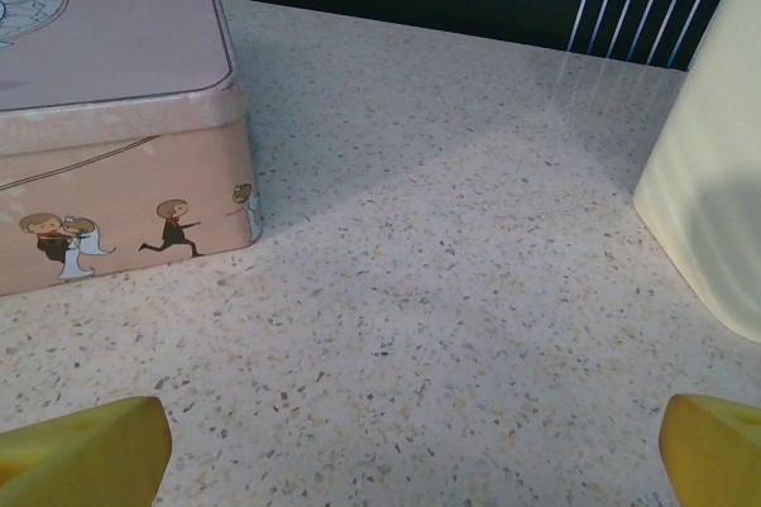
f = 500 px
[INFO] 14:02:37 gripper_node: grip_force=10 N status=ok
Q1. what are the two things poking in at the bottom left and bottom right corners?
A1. Yellow gripper fingers

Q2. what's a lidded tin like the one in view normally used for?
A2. Storing small items or treats

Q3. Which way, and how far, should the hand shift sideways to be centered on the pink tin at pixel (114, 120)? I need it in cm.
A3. Best guess: 10.6 cm left.

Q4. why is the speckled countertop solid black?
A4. It isn't black, the speckled countertop is a pale whitish colour.

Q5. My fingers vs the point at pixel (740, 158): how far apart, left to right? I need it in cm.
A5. Approximately 14.3 cm right.

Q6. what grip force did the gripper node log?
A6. It logged a grip force of 10 N.

